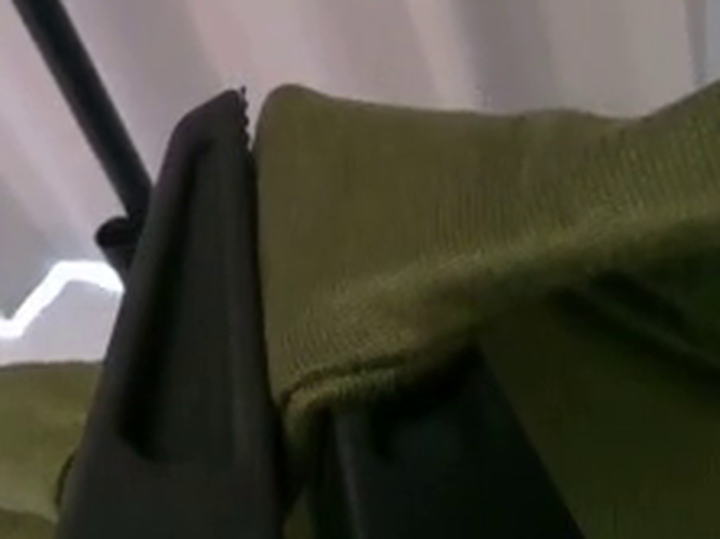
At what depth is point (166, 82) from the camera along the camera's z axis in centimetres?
127.3

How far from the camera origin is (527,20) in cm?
121.0

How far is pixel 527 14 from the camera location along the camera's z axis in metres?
1.203

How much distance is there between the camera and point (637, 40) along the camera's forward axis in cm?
123.2

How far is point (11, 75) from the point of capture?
1.265 meters
